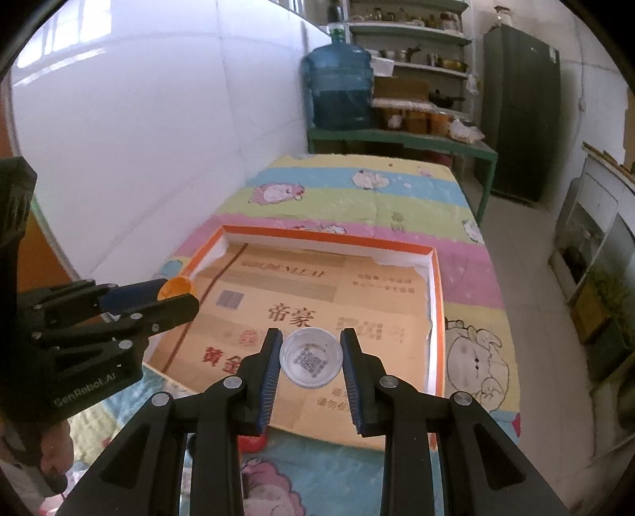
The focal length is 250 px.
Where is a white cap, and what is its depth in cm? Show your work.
Position in the image: (309, 351)
Endpoints: (289, 334), (333, 379)
Apparent size = √((333 − 289)² + (379 − 334)²) = 63 px
Physical size ≈ 3.1 cm
Distance from the camera = focal length × physical size ÷ apparent size = 250 × 3.1 ÷ 63 = 12.3 cm
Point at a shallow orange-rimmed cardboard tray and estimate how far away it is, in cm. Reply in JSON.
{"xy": [256, 278], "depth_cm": 29.6}
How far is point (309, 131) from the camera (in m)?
0.908
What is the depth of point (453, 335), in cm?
22.0
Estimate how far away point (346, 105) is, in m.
0.835
